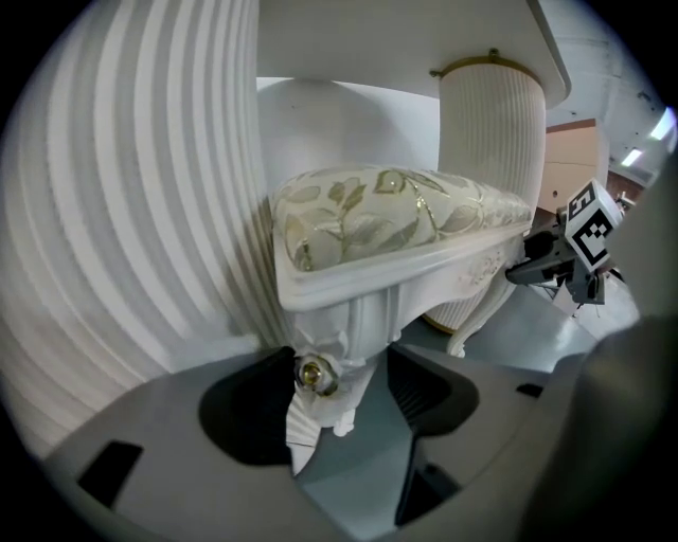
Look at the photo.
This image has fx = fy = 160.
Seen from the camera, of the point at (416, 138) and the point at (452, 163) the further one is the point at (416, 138).
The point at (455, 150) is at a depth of 29cm.
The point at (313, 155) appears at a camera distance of 47cm.
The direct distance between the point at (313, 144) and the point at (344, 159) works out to 12cm.
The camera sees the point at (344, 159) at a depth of 50cm.
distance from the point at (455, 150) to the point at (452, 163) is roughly 3cm
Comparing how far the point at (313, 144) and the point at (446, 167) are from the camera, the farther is the point at (313, 144).
